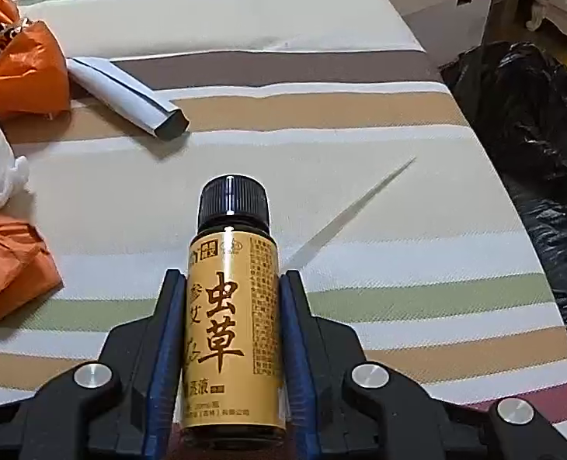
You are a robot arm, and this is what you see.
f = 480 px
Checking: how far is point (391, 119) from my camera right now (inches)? Around 7.8 in.
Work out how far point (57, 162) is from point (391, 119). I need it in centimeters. Around 14.2 cm.
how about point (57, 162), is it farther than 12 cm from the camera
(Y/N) Y.
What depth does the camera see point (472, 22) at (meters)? Around 1.310 m.
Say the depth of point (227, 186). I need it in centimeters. Around 12.8 cm.
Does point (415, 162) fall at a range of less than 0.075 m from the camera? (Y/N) N.
